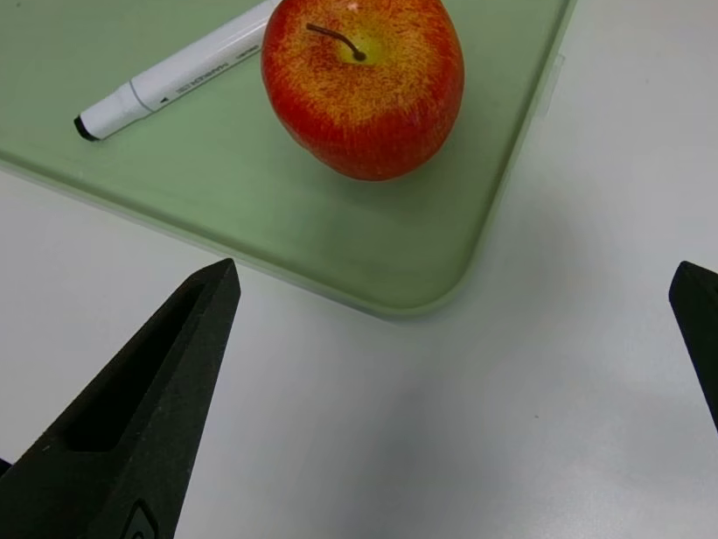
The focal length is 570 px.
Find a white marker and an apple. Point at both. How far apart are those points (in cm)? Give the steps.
White marker: at (229, 45), depth ≈ 27.2 cm
Apple: at (361, 46), depth ≈ 20.8 cm
Difference across the image ≈ 7.5 cm
Depth difference = 27.2 - 20.8 = 6.4 cm
Distance = √(difference across the image² + depth difference²) = √(7.5² + 6.4²) = 9.9 cm
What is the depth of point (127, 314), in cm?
28.6
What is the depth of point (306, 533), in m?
0.261
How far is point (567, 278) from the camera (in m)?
0.251
